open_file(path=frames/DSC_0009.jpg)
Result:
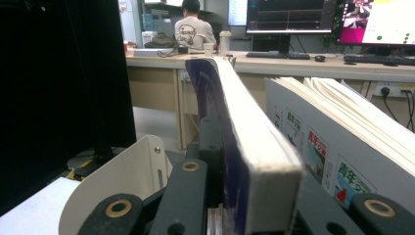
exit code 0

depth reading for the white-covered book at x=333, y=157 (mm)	111
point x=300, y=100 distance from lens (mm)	143
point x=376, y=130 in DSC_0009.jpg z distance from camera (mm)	96
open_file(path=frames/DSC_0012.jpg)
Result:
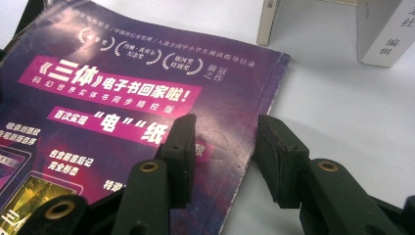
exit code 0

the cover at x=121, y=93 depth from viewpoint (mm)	140
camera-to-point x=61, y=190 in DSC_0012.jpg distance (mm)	117
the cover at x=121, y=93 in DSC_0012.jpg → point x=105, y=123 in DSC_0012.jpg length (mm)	23
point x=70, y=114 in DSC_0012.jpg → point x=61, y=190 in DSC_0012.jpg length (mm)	49
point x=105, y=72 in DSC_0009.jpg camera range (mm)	1269
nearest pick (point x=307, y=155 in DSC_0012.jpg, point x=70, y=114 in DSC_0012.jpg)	point x=307, y=155 in DSC_0012.jpg
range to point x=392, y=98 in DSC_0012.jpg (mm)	118
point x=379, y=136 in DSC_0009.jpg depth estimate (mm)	91
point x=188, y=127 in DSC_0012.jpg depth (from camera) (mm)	86
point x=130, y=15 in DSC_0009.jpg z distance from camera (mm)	4587
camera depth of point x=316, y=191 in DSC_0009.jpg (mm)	62
